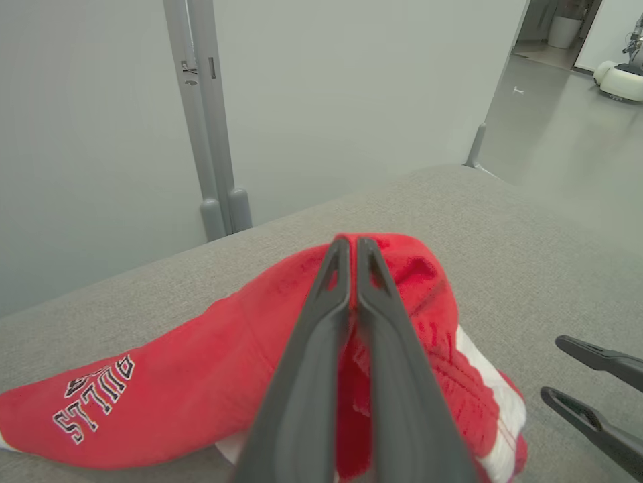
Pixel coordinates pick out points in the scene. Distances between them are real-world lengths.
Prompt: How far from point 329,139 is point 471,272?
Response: About 52.2 cm.

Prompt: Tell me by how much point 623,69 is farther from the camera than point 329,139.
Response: About 194.4 cm.

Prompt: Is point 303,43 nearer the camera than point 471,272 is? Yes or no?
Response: No.

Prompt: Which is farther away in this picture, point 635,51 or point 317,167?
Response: Point 635,51.

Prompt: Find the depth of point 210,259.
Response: About 38.2 cm.

